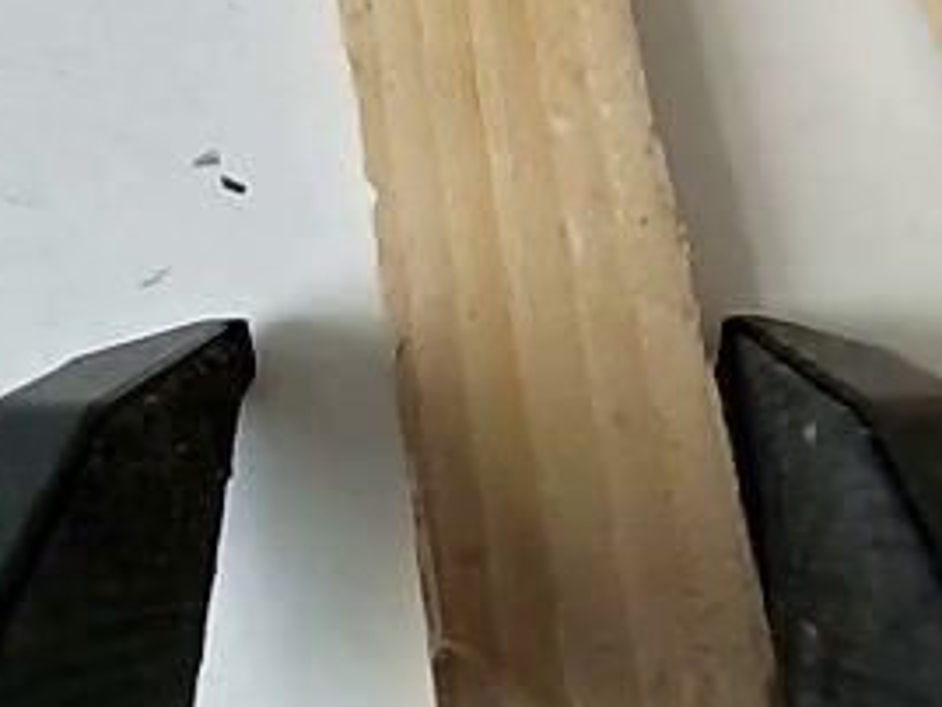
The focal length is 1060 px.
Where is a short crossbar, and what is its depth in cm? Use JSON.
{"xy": [513, 176], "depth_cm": 9.6}
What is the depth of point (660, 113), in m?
0.114
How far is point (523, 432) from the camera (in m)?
0.089
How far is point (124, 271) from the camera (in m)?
0.107
